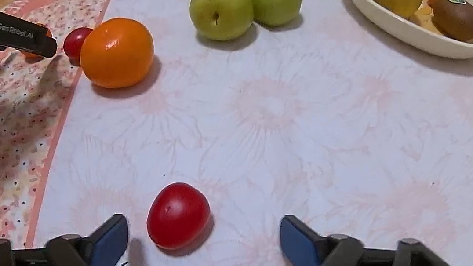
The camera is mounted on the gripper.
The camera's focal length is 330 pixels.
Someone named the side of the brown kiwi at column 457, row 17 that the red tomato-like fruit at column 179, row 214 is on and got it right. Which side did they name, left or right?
left
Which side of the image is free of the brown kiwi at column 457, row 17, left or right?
left
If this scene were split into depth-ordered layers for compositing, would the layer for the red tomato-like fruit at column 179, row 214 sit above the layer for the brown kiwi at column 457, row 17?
yes
